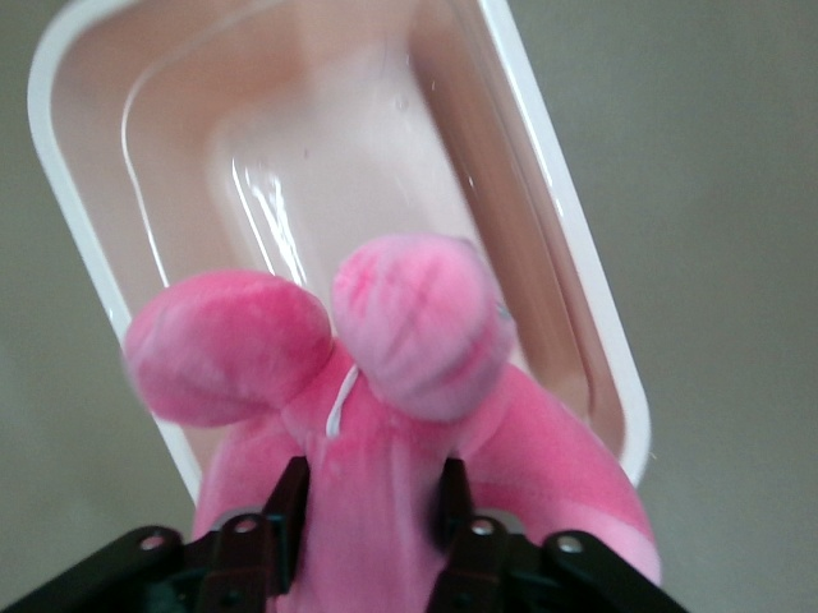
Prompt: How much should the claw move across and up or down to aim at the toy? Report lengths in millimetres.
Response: About 12 mm right and 38 mm up.

